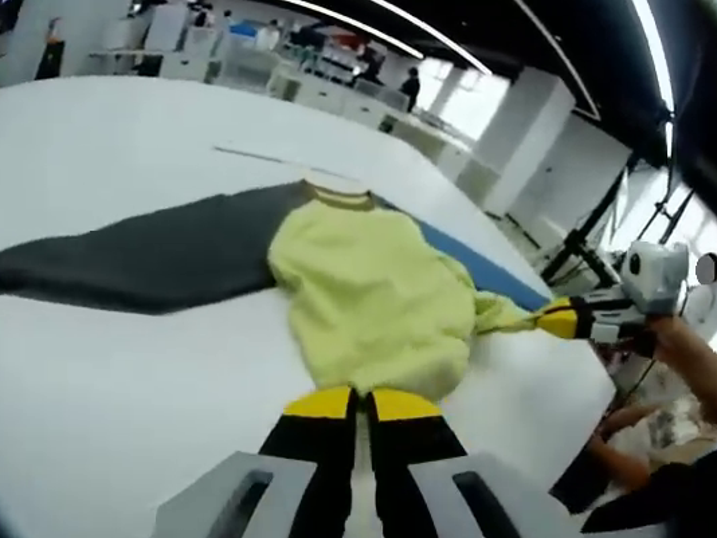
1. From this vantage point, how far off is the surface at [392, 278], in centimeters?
Roughly 26.1 centimeters.
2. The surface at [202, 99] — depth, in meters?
The surface at [202, 99] sits about 0.571 meters away.
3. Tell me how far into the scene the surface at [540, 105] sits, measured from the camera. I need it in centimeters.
It's 311.7 centimeters away.
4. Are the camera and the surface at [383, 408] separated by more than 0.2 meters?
Nope
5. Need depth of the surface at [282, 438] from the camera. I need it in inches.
Somewhere near 2.9 inches.
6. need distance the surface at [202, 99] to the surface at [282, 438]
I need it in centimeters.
It comes to 80.4 centimeters.
